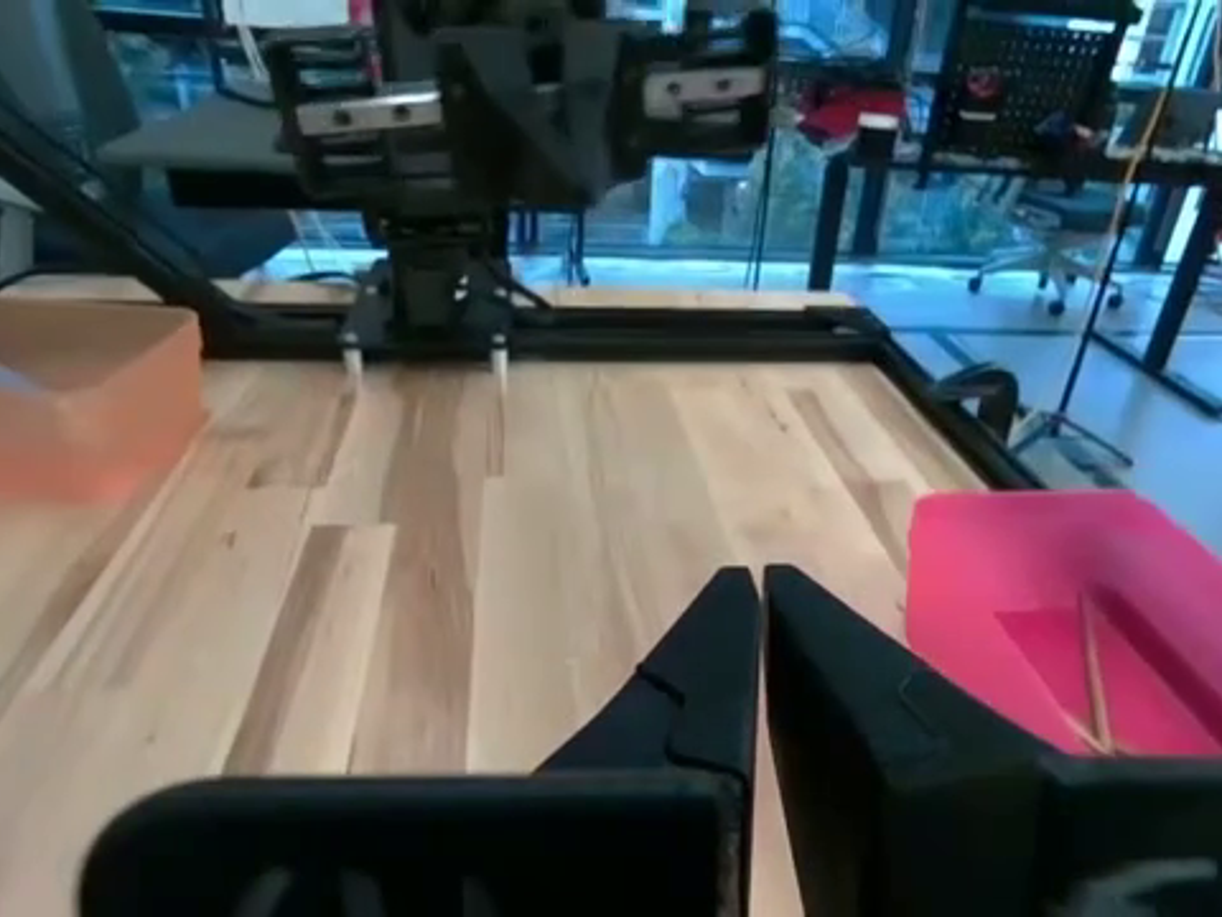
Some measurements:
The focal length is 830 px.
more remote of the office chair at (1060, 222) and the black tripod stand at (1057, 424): The office chair.
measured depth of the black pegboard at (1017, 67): 208.6 centimetres.
